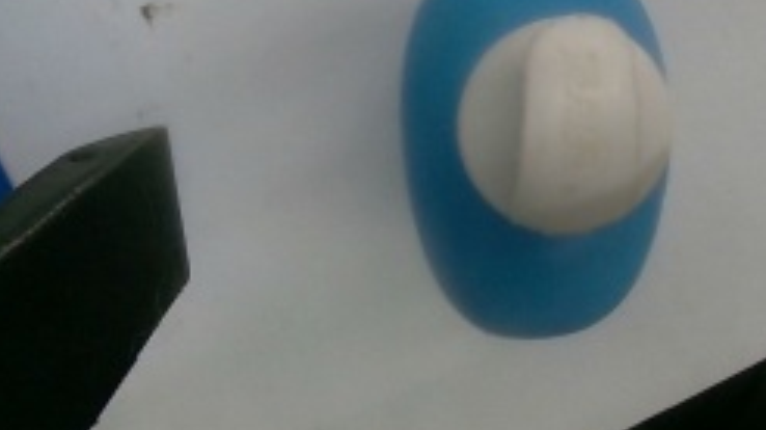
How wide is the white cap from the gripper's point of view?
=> 3.1 centimetres
